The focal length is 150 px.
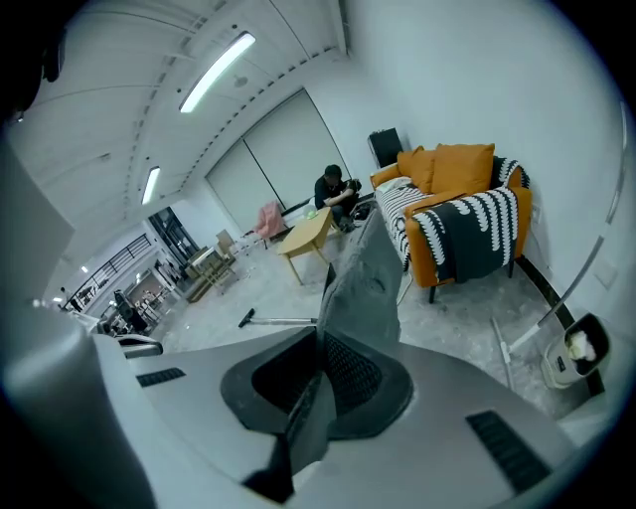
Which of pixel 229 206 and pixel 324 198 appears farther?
pixel 229 206

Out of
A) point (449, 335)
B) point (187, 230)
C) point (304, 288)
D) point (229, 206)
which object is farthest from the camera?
point (187, 230)

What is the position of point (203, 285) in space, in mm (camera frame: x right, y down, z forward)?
(-3140, 810, 3493)

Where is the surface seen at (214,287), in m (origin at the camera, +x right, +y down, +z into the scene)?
(-2.559, 0.778, 3.236)

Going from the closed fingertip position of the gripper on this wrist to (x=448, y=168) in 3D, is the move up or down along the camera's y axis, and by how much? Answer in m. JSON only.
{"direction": "up", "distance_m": 0.593}

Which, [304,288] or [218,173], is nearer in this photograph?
[304,288]

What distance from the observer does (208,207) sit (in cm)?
392.7

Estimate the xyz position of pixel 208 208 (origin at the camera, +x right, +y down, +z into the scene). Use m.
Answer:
(-3.407, -1.480, 3.946)

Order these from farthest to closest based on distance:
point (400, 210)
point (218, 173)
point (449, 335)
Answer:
point (218, 173) > point (400, 210) > point (449, 335)

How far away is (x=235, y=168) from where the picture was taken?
3.216 metres

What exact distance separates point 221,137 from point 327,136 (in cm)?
246.0

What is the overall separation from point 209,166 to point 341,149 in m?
3.437

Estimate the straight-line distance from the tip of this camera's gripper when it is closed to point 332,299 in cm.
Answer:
2.8

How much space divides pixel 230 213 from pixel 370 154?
3.992 m

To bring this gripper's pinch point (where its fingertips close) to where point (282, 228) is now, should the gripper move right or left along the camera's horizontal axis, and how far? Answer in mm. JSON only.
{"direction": "left", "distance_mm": 838}

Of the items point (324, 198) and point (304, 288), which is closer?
point (304, 288)

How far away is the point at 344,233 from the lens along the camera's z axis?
2141 millimetres

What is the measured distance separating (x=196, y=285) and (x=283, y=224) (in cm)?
309.5

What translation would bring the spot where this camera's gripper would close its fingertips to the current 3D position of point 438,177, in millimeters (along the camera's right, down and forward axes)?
(827, -590, 693)

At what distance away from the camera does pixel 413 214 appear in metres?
0.636

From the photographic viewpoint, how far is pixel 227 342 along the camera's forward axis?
137.1 cm

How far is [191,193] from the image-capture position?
12.215ft

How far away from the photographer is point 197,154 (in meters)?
2.624

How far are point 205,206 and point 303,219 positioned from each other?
3.978m

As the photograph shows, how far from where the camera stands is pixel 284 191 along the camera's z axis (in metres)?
3.372

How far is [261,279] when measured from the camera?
7.300ft

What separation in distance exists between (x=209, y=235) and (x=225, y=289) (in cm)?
303.0
